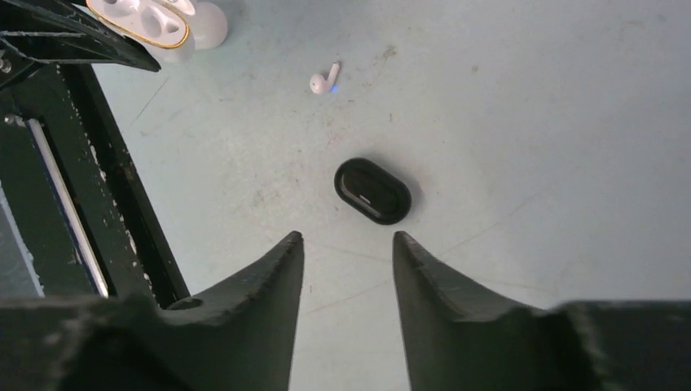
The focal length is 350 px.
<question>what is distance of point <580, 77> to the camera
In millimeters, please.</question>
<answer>Depth: 268 millimeters.</answer>
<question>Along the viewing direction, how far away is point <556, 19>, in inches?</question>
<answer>I'd say 10.6 inches.</answer>
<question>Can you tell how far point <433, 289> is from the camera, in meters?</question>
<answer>I'd estimate 0.085 meters.</answer>
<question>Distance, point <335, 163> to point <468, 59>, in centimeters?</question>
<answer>My estimate is 13.8 centimeters.</answer>
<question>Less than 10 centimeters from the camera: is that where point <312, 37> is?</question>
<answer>No.</answer>
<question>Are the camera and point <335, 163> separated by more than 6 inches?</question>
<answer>Yes.</answer>
